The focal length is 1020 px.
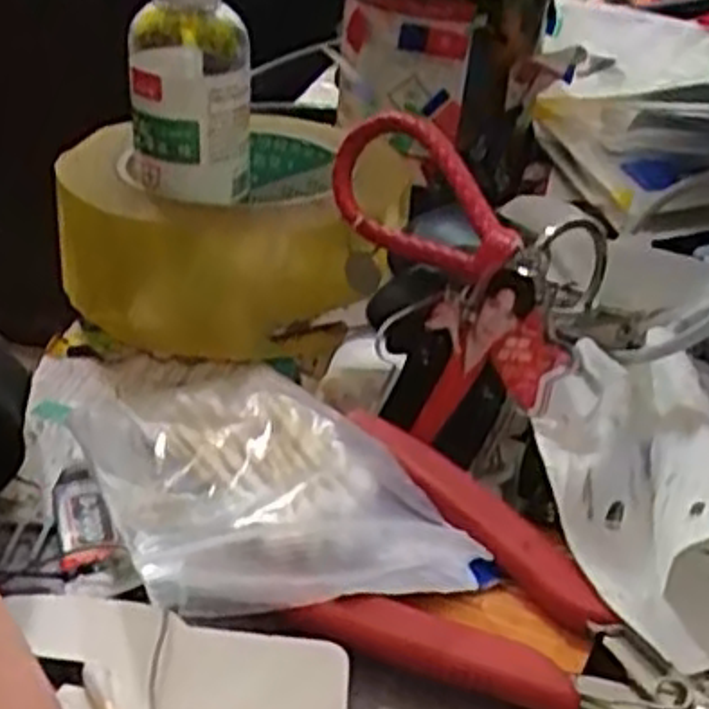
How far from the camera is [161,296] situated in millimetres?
334

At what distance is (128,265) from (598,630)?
7.56 inches

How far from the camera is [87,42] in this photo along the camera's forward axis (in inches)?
12.86

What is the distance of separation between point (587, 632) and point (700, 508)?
40mm

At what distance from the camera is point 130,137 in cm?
34.4

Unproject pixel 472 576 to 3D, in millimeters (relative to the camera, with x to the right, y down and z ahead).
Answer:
(26, 50, 228)

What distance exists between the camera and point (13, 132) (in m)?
0.35

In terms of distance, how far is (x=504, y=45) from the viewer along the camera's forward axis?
17.67 inches

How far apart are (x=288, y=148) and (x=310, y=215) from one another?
0.10m

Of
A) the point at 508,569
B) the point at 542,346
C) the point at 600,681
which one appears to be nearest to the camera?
the point at 600,681

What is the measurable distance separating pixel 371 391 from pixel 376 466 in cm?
5.8

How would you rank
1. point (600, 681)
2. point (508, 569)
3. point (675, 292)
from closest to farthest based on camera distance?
point (600, 681) → point (508, 569) → point (675, 292)

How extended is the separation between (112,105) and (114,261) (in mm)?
51

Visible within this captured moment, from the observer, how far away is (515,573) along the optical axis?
0.755ft

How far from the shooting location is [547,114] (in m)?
0.48

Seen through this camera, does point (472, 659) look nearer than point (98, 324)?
Yes

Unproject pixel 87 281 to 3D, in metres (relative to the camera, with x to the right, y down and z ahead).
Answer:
(-0.092, -0.025, 0.349)

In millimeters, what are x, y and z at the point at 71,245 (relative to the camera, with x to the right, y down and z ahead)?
(-98, -37, 348)

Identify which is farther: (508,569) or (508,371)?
(508,371)

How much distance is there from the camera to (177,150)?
33.7 cm

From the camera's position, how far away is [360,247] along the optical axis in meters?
0.32

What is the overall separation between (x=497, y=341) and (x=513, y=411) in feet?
0.07

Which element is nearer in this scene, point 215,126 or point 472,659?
point 472,659
